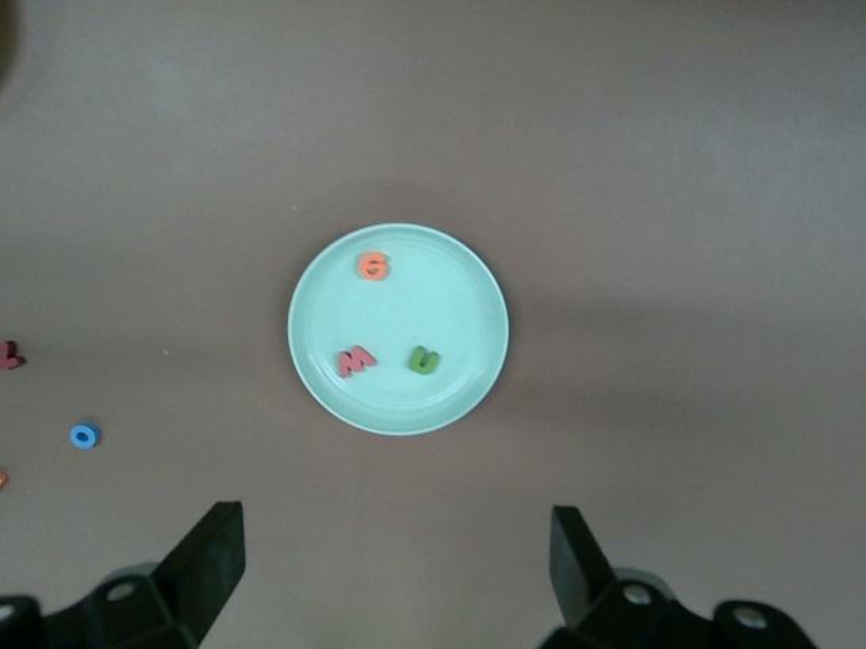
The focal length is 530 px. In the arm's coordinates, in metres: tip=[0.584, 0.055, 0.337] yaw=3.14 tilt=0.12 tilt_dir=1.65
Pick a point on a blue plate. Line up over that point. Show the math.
Blue plate: pixel (435, 300)
Where the gripper would land: (417, 308)
Error right in the picture ≈ 0.017 m
Error up in the picture ≈ 0.008 m
Picture right, in the arm's axes = (cos(yaw), sin(yaw)) = (cos(3.14), sin(3.14)) = (-1.000, 0.002)
Picture up, in the arm's axes = (-sin(yaw), cos(yaw)) = (-0.002, -1.000)
Move = error right × picture right + error up × picture up = 0.017 × (-1.000, 0.002) + 0.008 × (-0.002, -1.000) = (-0.017, -0.008) m
Goal = tip + move = (0.584, 0.055) + (-0.017, -0.008) = (0.567, 0.047) m
Distance to move = √((-0.017)² + (-0.008)²) = 0.019 m
Lined up before the move (within 0.02 m)? 0.019 < 0.02, so yes
